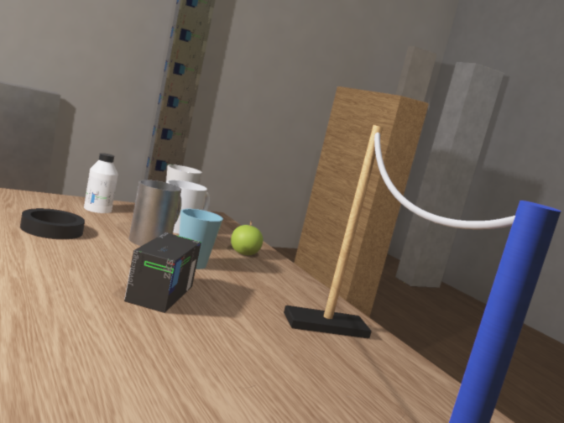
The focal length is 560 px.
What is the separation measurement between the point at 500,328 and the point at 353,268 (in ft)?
5.480

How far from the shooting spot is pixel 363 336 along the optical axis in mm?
807

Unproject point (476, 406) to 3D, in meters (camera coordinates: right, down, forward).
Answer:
(0.155, 0.156, 0.448)

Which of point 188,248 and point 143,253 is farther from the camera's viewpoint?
point 188,248

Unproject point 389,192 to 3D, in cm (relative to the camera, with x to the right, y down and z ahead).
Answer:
(39.7, -7.0, 206.8)

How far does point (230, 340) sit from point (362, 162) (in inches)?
59.37

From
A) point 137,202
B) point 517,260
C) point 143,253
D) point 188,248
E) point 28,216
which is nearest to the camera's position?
point 517,260

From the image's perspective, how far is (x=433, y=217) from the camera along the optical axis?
57.3 centimetres

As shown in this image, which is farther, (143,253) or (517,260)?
(143,253)

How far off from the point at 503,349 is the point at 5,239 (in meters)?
0.741

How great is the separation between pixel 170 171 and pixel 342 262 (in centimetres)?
54.8

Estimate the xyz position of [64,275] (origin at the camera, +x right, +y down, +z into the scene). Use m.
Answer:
(-0.307, 0.090, 0.775)

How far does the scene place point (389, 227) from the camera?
211.6 cm

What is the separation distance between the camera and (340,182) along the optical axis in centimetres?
222.3

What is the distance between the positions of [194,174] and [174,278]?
504mm

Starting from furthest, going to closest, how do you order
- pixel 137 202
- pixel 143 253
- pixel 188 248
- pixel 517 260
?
pixel 137 202 → pixel 188 248 → pixel 143 253 → pixel 517 260

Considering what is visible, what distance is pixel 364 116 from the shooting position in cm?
213.3

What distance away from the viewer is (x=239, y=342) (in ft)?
2.290

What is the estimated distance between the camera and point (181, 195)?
110.8 cm

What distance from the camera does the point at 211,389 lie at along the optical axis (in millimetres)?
576

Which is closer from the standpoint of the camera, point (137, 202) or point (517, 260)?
point (517, 260)

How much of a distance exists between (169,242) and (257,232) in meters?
0.297

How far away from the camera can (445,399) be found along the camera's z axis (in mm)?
678
